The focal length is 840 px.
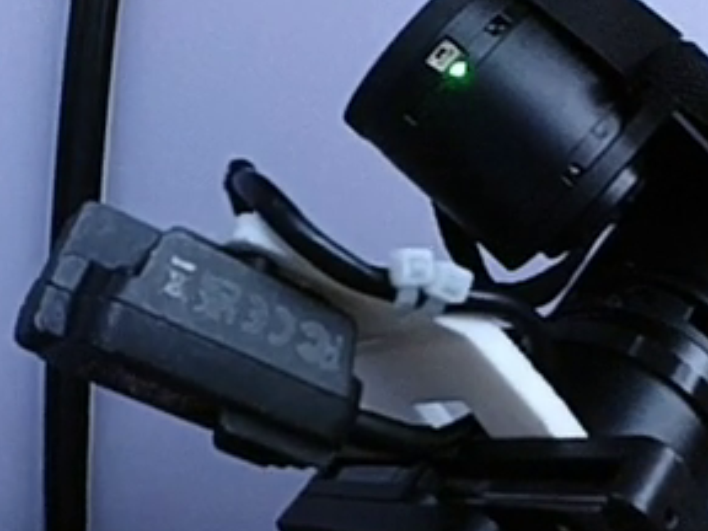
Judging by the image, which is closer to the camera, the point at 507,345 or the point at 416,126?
the point at 507,345

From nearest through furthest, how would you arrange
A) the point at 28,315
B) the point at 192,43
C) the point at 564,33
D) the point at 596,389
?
the point at 28,315 → the point at 596,389 → the point at 564,33 → the point at 192,43

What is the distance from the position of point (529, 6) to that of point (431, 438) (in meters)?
0.103

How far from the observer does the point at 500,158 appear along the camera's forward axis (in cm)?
18.8

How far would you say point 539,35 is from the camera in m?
0.188

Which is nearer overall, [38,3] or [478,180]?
[478,180]

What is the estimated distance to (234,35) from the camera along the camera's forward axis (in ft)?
2.042

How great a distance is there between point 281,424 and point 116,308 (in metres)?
0.031

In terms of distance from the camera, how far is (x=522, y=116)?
0.609ft

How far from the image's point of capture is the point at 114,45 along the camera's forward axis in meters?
0.672

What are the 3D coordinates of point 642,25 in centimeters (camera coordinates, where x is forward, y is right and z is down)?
(18.7, 6.8, -5.7)

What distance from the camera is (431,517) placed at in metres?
0.144

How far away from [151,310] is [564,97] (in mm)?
112

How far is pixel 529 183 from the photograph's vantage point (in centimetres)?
18.7

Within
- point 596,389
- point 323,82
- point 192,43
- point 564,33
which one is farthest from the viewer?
point 192,43

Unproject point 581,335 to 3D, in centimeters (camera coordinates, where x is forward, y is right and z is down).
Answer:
(17.6, 4.9, 1.4)

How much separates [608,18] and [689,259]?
59 millimetres

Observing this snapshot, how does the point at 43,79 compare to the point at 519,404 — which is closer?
the point at 519,404

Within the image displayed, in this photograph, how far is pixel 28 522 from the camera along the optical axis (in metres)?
0.690

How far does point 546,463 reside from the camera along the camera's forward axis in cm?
13.6

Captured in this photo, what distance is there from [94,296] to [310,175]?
49.5cm

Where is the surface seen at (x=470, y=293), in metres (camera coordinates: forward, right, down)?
(0.136, 0.019, 0.004)
